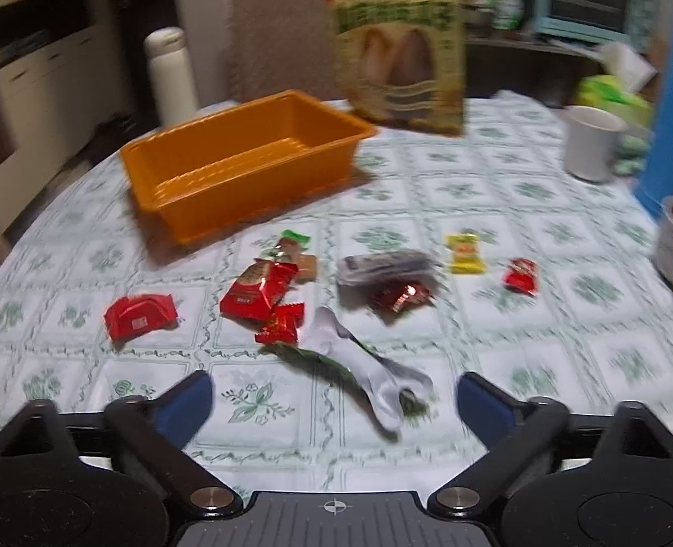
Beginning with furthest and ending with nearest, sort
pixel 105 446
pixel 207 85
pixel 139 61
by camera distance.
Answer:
pixel 139 61, pixel 207 85, pixel 105 446

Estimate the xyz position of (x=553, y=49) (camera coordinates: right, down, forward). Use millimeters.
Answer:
(632, -655, 981)

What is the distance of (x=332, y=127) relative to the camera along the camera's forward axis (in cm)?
52.1

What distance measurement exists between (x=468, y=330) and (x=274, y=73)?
3.808ft

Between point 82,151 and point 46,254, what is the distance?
253.4 cm

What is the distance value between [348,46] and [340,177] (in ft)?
0.734

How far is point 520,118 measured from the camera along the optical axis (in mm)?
650

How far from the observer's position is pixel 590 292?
0.340m

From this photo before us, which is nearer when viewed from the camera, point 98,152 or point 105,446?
point 105,446

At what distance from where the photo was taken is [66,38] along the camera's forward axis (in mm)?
2049

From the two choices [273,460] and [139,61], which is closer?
[273,460]

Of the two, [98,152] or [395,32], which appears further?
[98,152]

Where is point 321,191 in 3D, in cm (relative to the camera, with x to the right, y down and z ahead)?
(-1.8, -9.6, 48.9)

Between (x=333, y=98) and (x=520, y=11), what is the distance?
2.305 feet

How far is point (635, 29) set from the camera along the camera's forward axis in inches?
37.37

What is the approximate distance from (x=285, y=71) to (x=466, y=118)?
0.779 metres

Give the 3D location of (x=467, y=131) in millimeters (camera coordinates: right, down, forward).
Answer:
(203, -220, 606)

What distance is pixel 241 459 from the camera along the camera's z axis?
0.828 feet

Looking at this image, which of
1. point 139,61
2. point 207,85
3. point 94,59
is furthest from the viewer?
point 139,61

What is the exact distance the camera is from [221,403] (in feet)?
0.938

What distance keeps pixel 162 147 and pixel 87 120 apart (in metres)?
2.640

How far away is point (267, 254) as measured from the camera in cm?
40.9

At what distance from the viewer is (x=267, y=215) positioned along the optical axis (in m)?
0.458
